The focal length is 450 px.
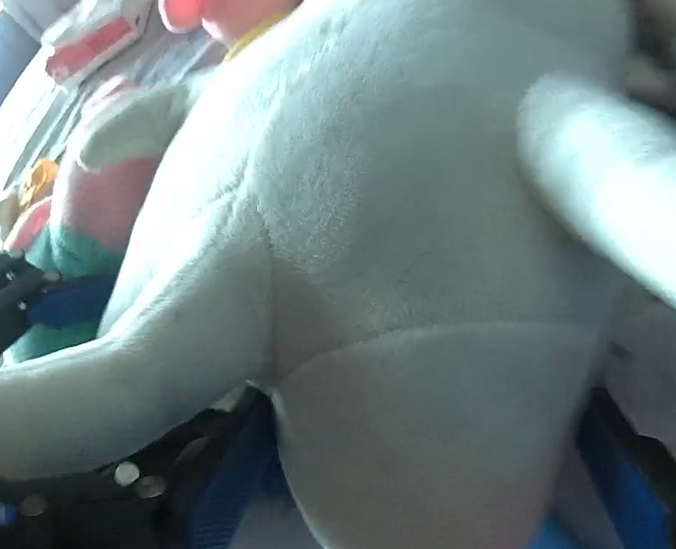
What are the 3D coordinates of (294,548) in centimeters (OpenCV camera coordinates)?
(-2.4, 11.7, 17.0)

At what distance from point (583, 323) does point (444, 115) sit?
5.6cm

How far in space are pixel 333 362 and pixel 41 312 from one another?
0.436 ft

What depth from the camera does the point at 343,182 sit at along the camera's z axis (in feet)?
0.31

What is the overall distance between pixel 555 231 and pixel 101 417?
0.10 meters

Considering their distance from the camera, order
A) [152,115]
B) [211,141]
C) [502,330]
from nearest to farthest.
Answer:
[502,330] < [211,141] < [152,115]

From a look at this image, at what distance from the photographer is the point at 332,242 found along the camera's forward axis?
0.09 meters

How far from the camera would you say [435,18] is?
10.1 cm

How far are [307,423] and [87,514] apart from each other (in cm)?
5.4

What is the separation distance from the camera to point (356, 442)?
94 mm

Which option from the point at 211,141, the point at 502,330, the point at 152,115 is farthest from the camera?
the point at 152,115

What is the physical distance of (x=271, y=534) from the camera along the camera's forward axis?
17.6 centimetres

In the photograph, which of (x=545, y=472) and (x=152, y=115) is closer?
(x=545, y=472)

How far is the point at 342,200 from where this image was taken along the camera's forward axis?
0.307ft

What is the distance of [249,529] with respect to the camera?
0.592 feet

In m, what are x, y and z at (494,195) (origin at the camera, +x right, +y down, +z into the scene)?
(0.032, -0.016, 0.088)

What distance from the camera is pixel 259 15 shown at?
0.808 feet

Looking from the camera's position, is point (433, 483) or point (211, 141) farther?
point (211, 141)

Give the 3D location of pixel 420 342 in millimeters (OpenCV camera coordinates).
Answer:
(16, 13, 88)

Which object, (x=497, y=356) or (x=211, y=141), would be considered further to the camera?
(x=211, y=141)

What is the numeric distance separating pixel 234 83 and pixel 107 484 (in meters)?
0.11

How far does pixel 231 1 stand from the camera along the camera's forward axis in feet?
0.78

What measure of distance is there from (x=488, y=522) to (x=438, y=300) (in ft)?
0.17
